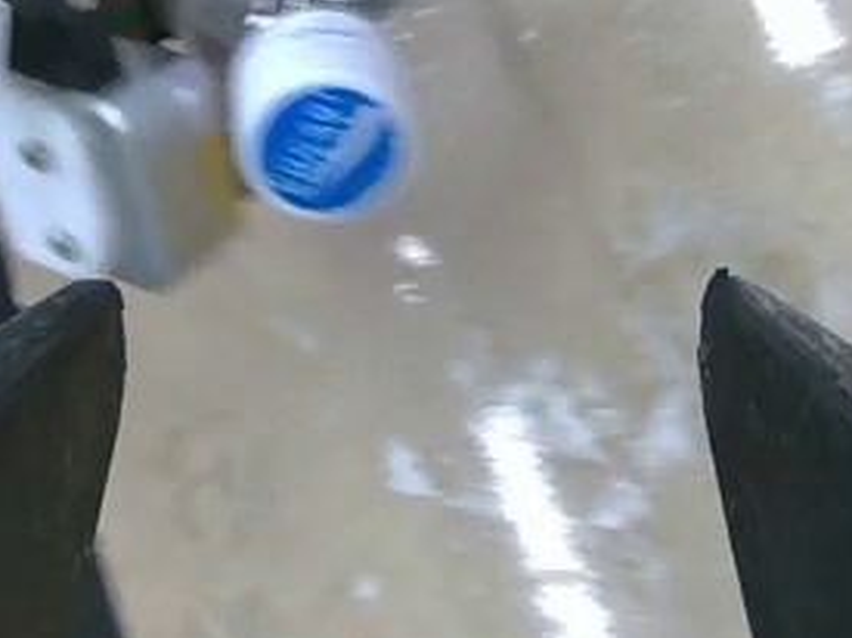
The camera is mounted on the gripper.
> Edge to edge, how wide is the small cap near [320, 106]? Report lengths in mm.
That'd be about 32 millimetres.
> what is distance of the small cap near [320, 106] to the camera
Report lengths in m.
About 0.20 metres.
